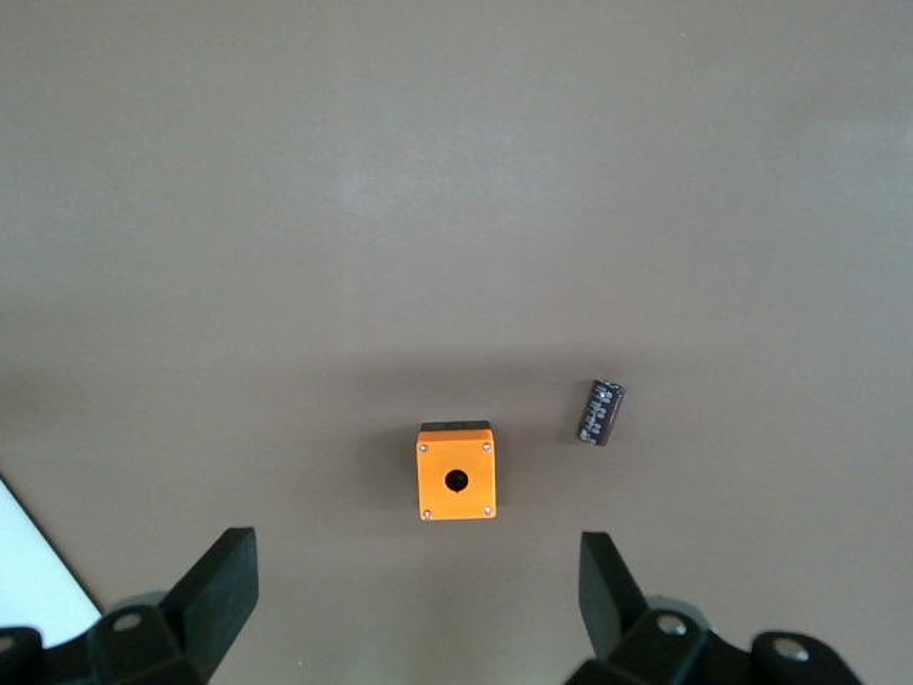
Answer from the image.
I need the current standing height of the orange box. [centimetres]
6.2
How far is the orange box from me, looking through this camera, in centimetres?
51.0
